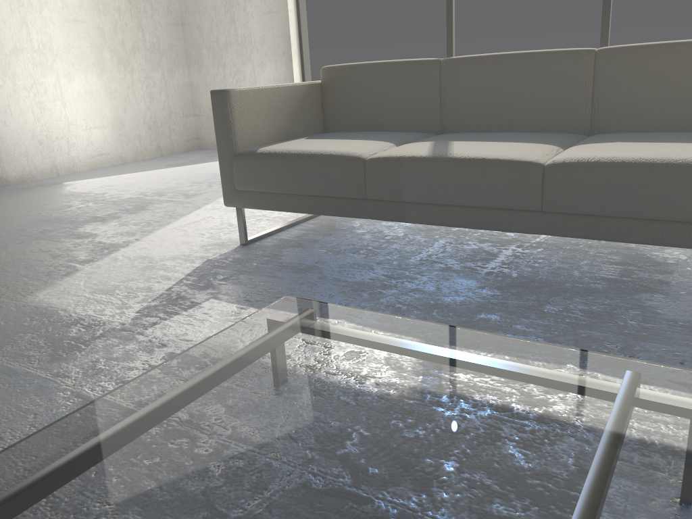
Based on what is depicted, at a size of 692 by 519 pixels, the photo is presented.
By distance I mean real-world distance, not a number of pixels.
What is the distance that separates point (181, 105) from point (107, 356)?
14.3ft

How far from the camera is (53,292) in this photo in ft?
6.40

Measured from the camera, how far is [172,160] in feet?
16.3

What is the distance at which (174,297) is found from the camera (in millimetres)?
1841

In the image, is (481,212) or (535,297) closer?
(535,297)

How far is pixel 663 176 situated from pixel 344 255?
41.3 inches

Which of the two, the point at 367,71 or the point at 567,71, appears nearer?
the point at 567,71

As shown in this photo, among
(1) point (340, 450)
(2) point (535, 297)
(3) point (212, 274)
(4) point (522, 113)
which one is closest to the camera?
(1) point (340, 450)

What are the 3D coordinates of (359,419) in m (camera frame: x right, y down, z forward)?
(0.02, 0.21, 0.80)

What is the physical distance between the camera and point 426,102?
2.39 metres

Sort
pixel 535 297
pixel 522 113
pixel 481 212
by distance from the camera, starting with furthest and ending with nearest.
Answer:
pixel 522 113, pixel 481 212, pixel 535 297

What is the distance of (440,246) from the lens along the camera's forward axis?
218cm

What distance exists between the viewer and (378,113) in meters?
2.52

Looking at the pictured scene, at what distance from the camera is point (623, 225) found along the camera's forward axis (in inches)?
61.8

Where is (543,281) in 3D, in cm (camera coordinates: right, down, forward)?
(59, 7, 178)

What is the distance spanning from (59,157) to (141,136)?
78 centimetres

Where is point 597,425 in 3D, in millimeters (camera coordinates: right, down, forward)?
(316, 209, 753)

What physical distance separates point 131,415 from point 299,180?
4.39 feet

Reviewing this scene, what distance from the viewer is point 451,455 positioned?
0.71 meters

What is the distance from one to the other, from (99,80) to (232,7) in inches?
48.4

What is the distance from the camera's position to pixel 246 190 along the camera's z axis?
7.41 feet

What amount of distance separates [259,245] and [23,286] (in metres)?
0.82

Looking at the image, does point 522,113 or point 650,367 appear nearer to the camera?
point 650,367
